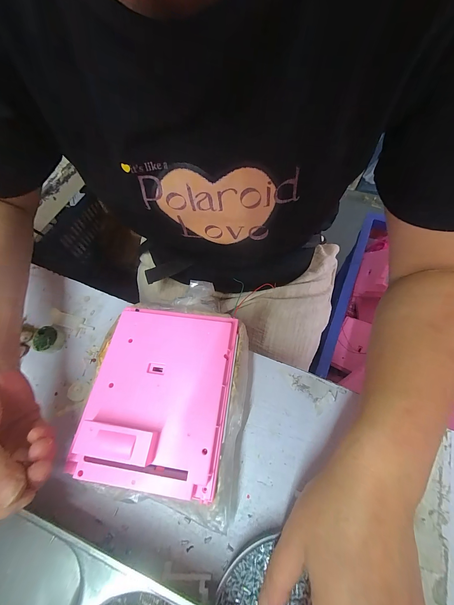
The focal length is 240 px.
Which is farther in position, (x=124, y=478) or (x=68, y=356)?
(x=68, y=356)

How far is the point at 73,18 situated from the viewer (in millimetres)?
137

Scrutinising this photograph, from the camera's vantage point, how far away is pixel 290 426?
0.842ft

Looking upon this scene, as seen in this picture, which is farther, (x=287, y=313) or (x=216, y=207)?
(x=287, y=313)

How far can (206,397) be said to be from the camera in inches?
8.68

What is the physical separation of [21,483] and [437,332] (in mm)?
332

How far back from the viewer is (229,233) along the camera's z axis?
0.809ft

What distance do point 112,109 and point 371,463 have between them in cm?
29.8

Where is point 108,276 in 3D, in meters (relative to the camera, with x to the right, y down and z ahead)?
(-0.444, -0.098, 0.915)

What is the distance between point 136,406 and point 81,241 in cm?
89.6

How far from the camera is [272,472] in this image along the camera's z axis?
241mm

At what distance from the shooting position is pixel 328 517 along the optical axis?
0.16m

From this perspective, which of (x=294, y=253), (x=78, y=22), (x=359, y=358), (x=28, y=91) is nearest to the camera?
(x=78, y=22)

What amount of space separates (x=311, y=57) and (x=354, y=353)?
560 mm

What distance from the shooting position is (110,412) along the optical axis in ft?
0.71

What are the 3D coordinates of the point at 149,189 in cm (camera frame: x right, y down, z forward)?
(-6.8, -9.8, 21.3)

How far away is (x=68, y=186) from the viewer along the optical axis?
18.57 inches

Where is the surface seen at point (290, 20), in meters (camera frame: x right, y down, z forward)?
(0.034, -0.151, 0.131)

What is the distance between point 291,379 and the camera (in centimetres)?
27.8

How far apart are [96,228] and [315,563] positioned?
1.10 m

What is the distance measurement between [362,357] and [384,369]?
0.40 meters

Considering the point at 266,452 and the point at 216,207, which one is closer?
the point at 216,207

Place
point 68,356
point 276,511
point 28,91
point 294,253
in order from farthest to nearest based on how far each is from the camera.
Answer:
point 294,253 → point 68,356 → point 276,511 → point 28,91
